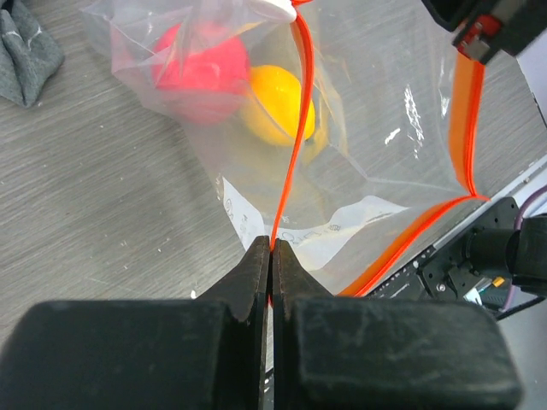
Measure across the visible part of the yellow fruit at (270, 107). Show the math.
Actual size: about 7.5 cm
Endpoints: (266, 141), (277, 66)
Size in the image = sqrt((277 - 266)^2 + (141 - 66)^2) = 76 px
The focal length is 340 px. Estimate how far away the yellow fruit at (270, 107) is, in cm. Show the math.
Depth = focal length * actual size / size in the image = 340 * 7.5 / 76 = 33.6 cm
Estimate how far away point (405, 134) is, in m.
0.437
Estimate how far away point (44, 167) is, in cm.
30.1
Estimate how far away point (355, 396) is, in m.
0.029
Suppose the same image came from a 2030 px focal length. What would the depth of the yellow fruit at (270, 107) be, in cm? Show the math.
Depth = focal length * actual size / size in the image = 2030 * 7.5 / 76 = 200.3 cm
